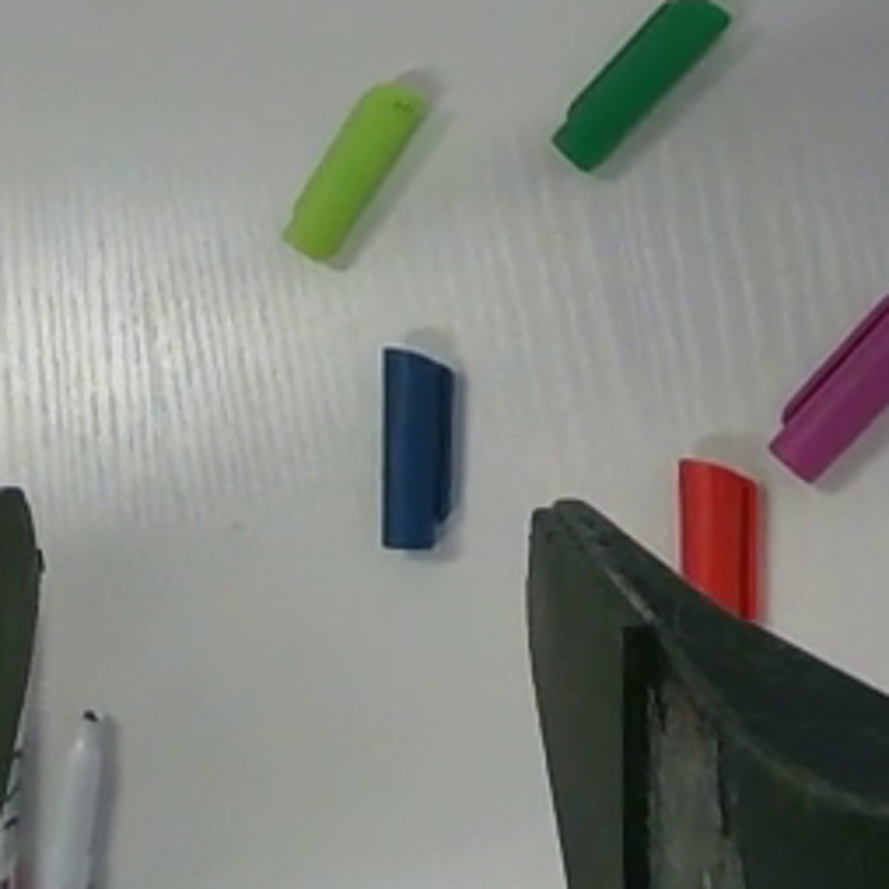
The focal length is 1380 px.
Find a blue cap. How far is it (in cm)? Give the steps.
Position in the image: (421, 386)
Edges: (418, 355), (418, 547)
Size in pixels = 547 - 355 = 192 px
Real size ≈ 4.0 cm
Distance = focal length * real size / size in pixels = 1380 * 4.0 / 192 = 28.8 cm
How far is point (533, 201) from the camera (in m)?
0.291
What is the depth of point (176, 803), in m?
0.299
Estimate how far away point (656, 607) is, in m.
0.106
